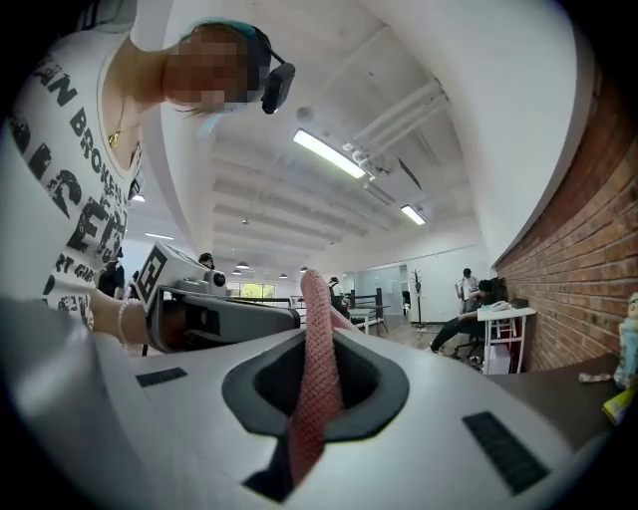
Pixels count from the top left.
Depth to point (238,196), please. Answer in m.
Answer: Estimated at 3.224 m.
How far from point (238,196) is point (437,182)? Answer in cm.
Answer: Somewhere around 457.0 cm.
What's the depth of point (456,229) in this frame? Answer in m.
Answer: Looks like 3.552 m.
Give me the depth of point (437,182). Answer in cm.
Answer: It's 263.4 cm away.
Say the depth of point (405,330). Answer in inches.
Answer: Roughly 148.8 in from the viewpoint.
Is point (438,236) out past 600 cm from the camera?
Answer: No.
